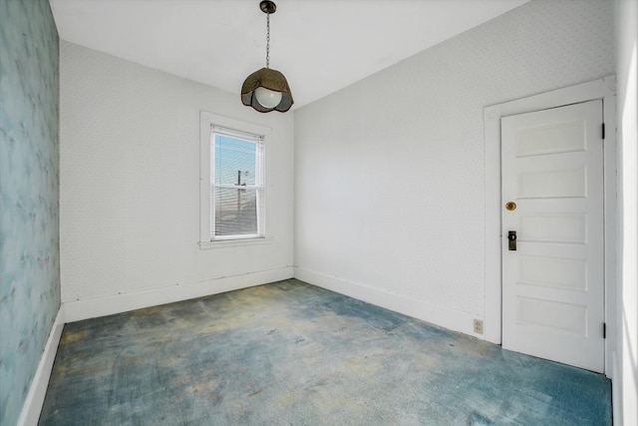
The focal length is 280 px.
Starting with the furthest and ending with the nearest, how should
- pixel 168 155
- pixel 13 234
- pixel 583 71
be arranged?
1. pixel 168 155
2. pixel 583 71
3. pixel 13 234

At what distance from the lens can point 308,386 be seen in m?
1.98

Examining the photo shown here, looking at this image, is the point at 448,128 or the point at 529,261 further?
the point at 448,128

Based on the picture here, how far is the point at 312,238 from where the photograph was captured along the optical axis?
464 centimetres

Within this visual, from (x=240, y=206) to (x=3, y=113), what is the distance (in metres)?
3.17

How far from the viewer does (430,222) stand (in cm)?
309

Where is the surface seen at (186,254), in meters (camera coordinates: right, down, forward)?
(-1.78, 0.57, 3.84)

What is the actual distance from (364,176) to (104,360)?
3262 millimetres

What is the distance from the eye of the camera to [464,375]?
211cm

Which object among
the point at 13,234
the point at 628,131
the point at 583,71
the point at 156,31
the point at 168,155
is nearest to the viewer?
the point at 628,131

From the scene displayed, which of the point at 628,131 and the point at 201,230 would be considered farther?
the point at 201,230

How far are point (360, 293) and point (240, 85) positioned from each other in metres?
3.32

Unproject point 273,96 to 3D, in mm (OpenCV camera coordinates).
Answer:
(-396, -1018, 2480)

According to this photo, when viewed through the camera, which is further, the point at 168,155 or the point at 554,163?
the point at 168,155

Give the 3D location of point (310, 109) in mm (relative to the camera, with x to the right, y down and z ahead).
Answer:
(-138, -1691, 4637)

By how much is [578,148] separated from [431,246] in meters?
1.47

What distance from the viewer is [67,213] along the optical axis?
119 inches

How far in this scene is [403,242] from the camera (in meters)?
3.35

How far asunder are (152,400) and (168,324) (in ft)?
4.22

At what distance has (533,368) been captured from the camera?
7.20 ft

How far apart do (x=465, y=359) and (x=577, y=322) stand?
88 centimetres

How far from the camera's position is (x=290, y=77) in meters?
3.77

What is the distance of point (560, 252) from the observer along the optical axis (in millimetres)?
2262
